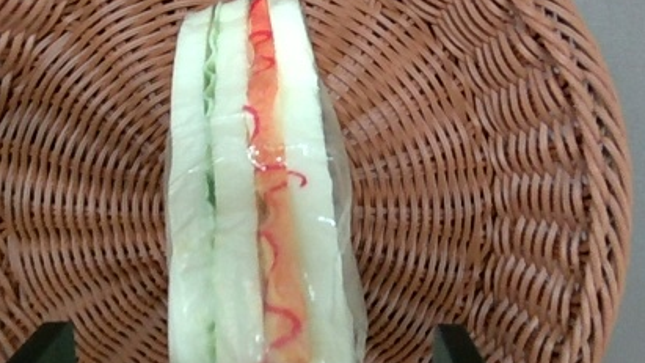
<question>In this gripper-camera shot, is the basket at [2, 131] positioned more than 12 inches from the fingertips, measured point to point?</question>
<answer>nope</answer>
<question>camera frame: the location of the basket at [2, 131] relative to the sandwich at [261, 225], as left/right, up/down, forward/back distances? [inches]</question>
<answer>left 4.7 inches, up 1.1 inches, forward 3.8 inches</answer>
